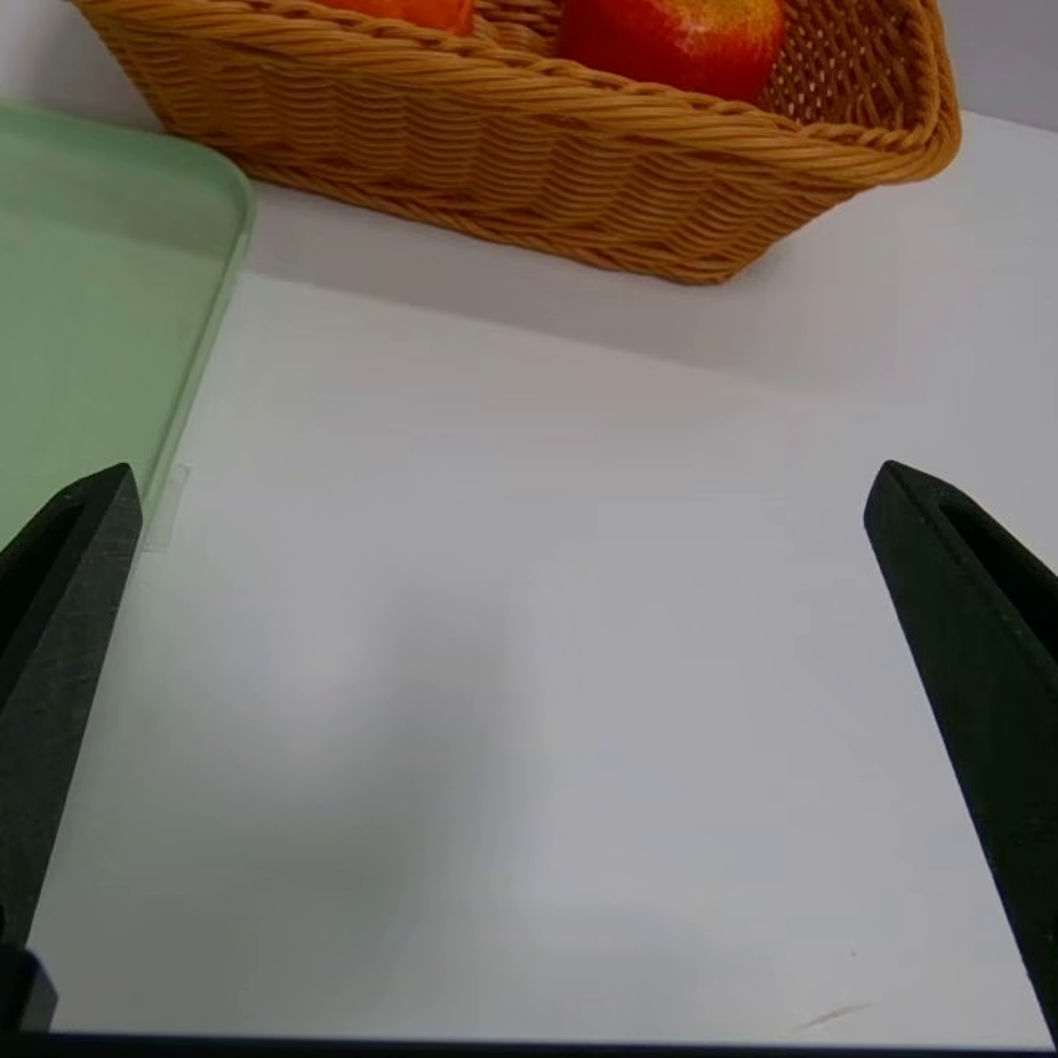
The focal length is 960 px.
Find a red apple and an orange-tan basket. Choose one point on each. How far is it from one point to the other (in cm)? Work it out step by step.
Red apple: at (700, 46), depth ≈ 31.1 cm
Orange-tan basket: at (465, 134), depth ≈ 30.1 cm
Gap across the image ≈ 8.5 cm
Depth gap = 31.1 − 30.1 = 1.0 cm
Distance = √(gap across the image² + depth gap²) = √(8.5² + 1.0²) = 8.6 cm
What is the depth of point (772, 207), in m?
0.31
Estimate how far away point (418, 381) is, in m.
0.32
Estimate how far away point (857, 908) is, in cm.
24.7
